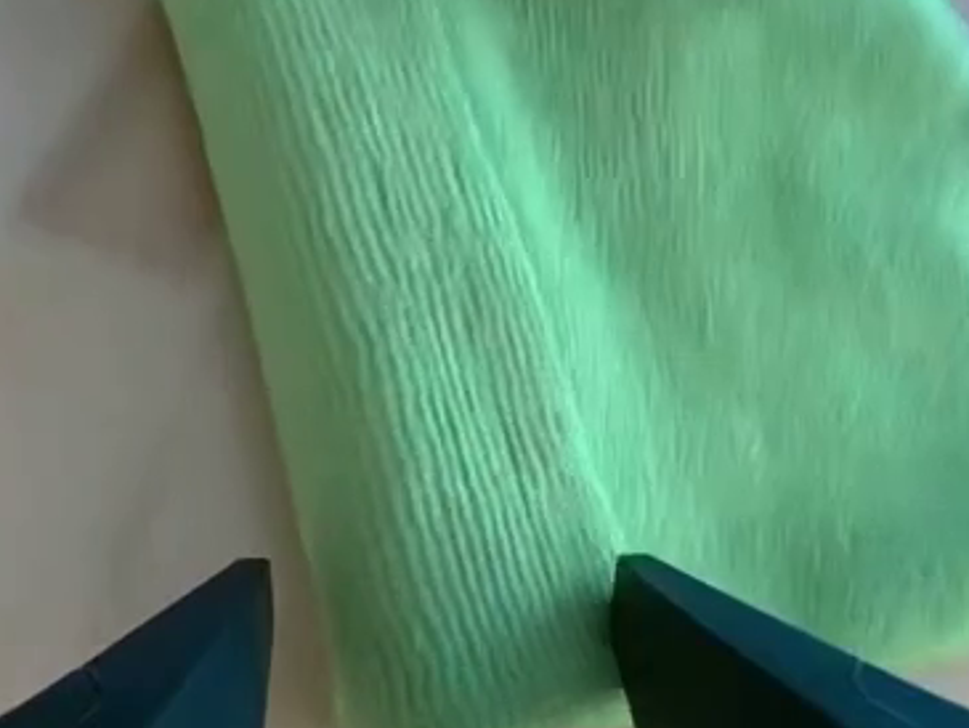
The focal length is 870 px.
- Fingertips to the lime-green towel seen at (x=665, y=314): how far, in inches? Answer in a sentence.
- Distance from the claw tips to the lime-green towel seen at (x=665, y=314) is estimated at 3.0 in.
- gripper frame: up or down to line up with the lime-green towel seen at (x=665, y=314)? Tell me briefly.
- The gripper should go up.
